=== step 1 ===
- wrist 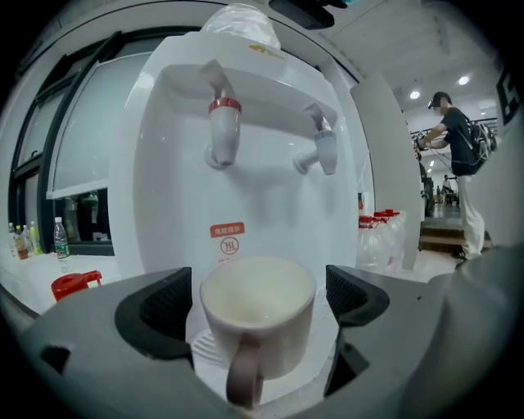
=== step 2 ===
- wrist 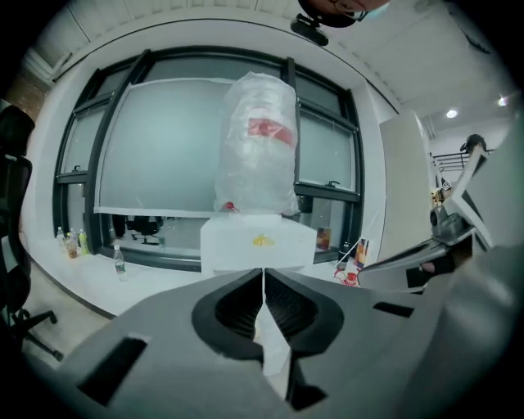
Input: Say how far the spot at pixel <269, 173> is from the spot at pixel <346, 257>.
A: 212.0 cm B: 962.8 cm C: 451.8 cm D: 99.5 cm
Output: D
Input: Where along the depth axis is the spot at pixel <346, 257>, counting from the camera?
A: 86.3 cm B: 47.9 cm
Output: A
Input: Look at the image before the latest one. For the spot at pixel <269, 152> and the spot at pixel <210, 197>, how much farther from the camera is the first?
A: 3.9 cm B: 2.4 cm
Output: B
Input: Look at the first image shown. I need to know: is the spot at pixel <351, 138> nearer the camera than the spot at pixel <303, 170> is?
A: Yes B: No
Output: B
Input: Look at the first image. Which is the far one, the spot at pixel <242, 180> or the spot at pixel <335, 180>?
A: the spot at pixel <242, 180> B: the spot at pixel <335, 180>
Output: B
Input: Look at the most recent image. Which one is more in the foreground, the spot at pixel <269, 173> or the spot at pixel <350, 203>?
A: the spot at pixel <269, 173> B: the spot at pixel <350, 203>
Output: A
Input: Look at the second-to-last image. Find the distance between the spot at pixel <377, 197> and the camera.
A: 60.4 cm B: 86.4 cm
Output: B
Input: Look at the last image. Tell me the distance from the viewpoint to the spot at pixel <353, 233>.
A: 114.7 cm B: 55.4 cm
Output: A
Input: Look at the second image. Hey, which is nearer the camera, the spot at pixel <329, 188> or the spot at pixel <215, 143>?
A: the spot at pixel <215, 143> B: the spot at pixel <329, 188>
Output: A
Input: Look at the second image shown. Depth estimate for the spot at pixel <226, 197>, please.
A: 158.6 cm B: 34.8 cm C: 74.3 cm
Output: B
